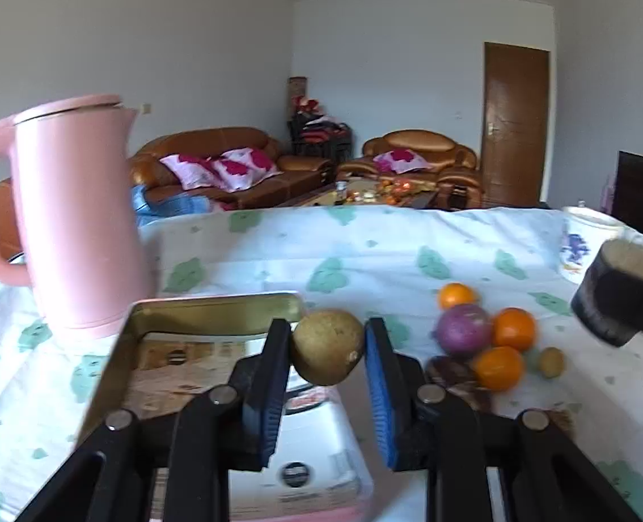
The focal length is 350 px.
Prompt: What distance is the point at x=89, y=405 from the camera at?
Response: around 15.6 cm

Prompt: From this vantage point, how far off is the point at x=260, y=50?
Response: around 360.8 cm

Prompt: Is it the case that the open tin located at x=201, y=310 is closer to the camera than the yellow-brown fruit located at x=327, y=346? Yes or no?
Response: no

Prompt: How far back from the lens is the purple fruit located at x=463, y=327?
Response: around 25.7 cm

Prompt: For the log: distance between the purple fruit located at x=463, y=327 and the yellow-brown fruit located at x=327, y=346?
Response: around 18.9 cm

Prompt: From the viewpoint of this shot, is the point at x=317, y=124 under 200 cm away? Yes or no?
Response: no

